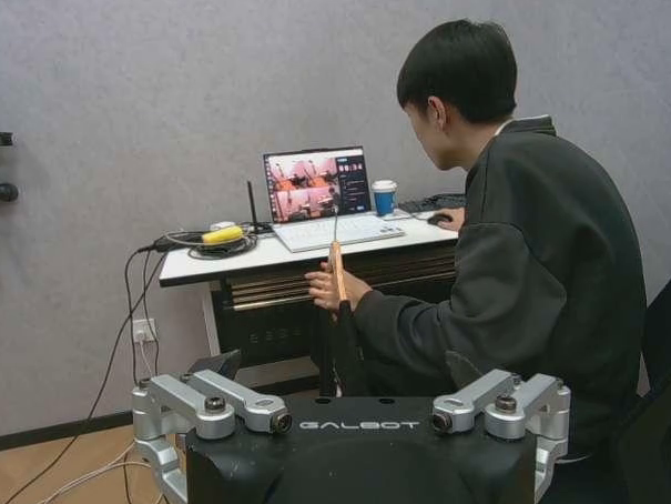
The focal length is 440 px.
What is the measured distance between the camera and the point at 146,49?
4.593 feet

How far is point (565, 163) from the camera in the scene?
27.28 inches

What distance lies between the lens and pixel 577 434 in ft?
2.415

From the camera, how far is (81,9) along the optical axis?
1.326m

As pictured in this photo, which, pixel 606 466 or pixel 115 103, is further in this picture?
pixel 115 103

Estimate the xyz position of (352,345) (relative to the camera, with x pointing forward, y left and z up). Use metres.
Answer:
(0.732, -0.028, -0.158)

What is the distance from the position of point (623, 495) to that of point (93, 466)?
157.3 cm

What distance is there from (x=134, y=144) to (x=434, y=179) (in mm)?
1132

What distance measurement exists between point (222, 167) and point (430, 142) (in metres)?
0.939

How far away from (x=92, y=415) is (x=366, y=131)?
153.2cm

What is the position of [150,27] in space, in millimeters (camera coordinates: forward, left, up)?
(1386, 598, 726)

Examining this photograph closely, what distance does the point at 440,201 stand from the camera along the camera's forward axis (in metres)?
1.707

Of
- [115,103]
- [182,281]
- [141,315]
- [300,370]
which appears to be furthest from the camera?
[300,370]

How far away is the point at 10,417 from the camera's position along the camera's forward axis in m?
1.573

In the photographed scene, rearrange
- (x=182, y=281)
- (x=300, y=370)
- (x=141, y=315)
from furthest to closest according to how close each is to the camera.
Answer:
(x=300, y=370) → (x=141, y=315) → (x=182, y=281)

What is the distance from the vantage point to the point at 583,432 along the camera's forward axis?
0.747 meters

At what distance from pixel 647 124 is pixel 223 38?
4.205ft

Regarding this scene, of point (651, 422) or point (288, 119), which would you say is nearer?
point (651, 422)

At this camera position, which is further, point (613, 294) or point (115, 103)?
point (115, 103)

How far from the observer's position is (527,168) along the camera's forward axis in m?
0.681

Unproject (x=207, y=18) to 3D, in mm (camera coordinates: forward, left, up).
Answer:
(1423, 420, 770)

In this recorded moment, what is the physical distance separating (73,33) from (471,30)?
125.1 centimetres

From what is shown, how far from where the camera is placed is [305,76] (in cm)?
155.0
